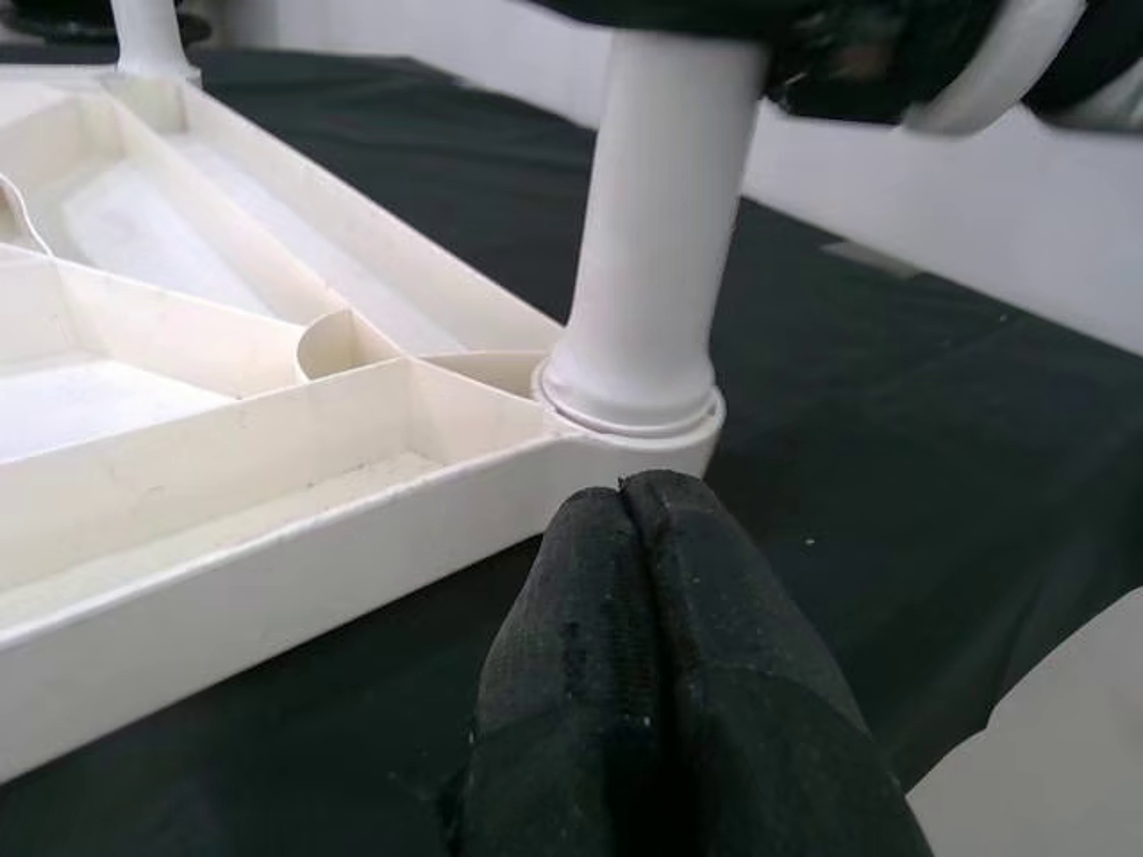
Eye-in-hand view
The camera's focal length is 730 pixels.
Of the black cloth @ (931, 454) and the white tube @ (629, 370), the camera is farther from the black cloth.
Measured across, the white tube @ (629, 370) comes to 3.8 centimeters.
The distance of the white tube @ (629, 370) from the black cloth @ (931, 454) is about 15.2 centimeters.
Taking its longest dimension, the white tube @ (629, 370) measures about 10.2 centimeters.
